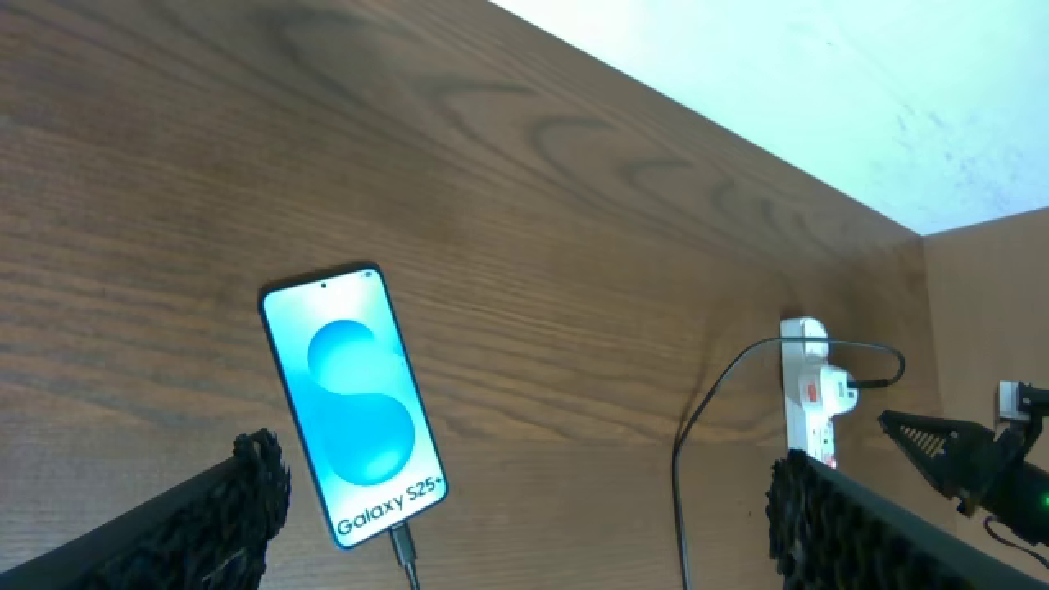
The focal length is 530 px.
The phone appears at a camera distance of 32 cm.
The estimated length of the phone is 16 cm.
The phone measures 7 cm across.
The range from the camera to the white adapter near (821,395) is 54 cm.
